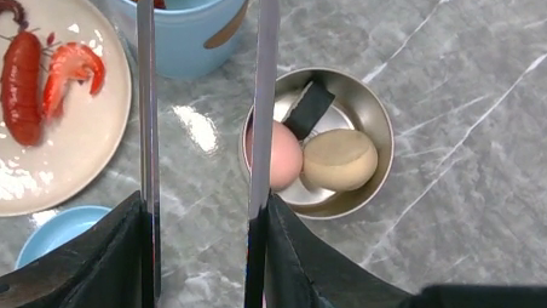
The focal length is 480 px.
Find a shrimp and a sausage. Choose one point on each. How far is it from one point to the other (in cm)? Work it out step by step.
Shrimp: pixel (72, 64), depth ≈ 40.3 cm
Sausage: pixel (21, 86), depth ≈ 38.5 cm
Difference in the image plane ≈ 4.1 cm
Depth difference = 40.3 − 38.5 = 1.8 cm
Distance = √(difference in the image plane² + depth difference²) = √(4.1² + 1.8²) = 4.5 cm
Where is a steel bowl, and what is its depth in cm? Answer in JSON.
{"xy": [346, 210], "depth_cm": 35.5}
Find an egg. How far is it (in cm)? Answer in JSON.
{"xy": [338, 159], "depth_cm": 36.7}
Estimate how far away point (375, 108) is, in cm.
37.3
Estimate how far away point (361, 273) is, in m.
0.09
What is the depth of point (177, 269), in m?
0.41
